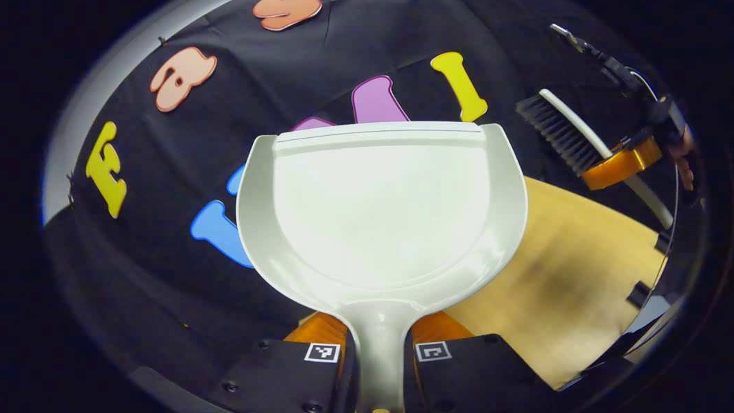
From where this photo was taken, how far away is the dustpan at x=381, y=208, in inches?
About 5.5 inches.

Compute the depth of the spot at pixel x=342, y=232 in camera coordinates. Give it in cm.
About 13.8 centimeters.

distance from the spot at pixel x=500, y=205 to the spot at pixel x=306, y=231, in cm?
About 12.8 centimeters.

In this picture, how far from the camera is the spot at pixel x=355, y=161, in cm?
About 14.5 centimeters.

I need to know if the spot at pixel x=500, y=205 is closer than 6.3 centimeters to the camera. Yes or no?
No.

